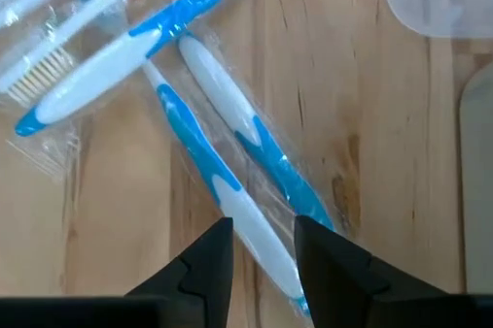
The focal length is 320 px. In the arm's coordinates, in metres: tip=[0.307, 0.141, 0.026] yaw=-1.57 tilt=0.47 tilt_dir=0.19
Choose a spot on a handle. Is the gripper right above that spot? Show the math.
Handle: pixel (228, 100)
Where the gripper would land: (269, 222)
Gap right in the image ≈ -0.018 m
Gap up in the image ≈ 0.054 m
Image right, in the arm's axes = (cos(yaw), sin(yaw)) = (cos(-1.57), sin(-1.57)) = (0.001, -1.000)
Image up, in the arm's axes = (-sin(yaw), cos(yaw)) = (1.000, 0.001)
Move = gap right × image right + gap up × image up = -0.018 × (0.001, -1.000) + 0.054 × (1.000, 0.001) = (0.054, 0.018) m
New position = tip + move = (0.307, 0.141) + (0.054, 0.018) = (0.361, 0.159) m
Distance to move = √(0.054² + 0.018²) = 0.057 m
Lined up (within 0.02 m)? 0.057 ≥ 0.02, so no
